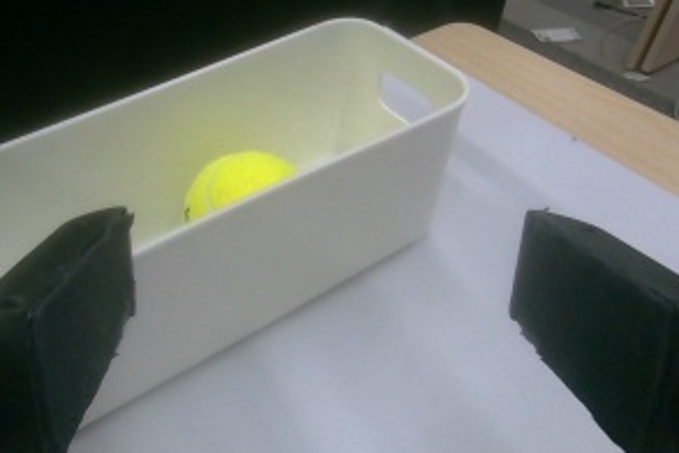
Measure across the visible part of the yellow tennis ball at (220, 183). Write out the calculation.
True size ≈ 5.3 cm
Edges: (185, 198), (283, 157)
Size in pixels = √((283 − 185)² + (198 − 157)²) = 106 px
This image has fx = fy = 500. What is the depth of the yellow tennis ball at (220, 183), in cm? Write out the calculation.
Distance from the camera = focal length × true size ÷ size in pixels = 500 × 5.3 ÷ 106 = 25.0 cm
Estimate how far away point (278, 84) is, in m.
0.271
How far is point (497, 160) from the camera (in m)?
0.322
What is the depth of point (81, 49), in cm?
101.5
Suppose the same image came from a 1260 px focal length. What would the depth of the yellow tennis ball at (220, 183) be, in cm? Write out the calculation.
Distance from the camera = focal length × true size ÷ size in pixels = 1260 × 5.3 ÷ 106 = 63.0 cm
